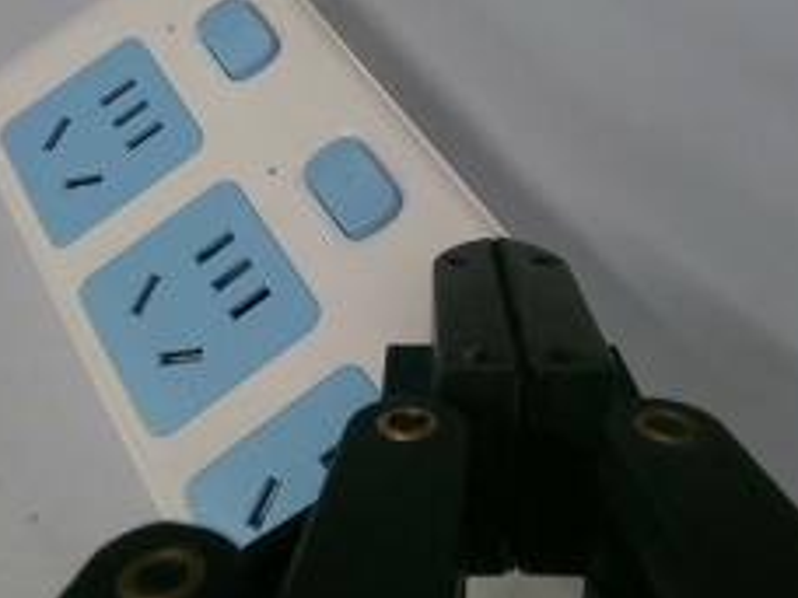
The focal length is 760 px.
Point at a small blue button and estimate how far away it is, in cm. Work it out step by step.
Pixel: (239, 40)
Opposite edges: (213, 55), (260, 20)
Span in pixels = sqrt((260 - 213)^2 + (55 - 20)^2) = 59 px
Real span: about 1.1 cm
Distance = focal length * real span / span in pixels = 760 * 1.1 / 59 = 14.2 cm
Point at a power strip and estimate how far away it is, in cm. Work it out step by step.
Pixel: (239, 201)
Opposite edges: (82, 348), (384, 92)
Span in pixels = sqrt((384 - 82)^2 + (348 - 92)^2) = 396 px
Real span: about 6.9 cm
Distance = focal length * real span / span in pixels = 760 * 6.9 / 396 = 13.2 cm
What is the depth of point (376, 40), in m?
0.176
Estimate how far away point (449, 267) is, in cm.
9.3
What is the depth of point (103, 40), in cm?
15.4
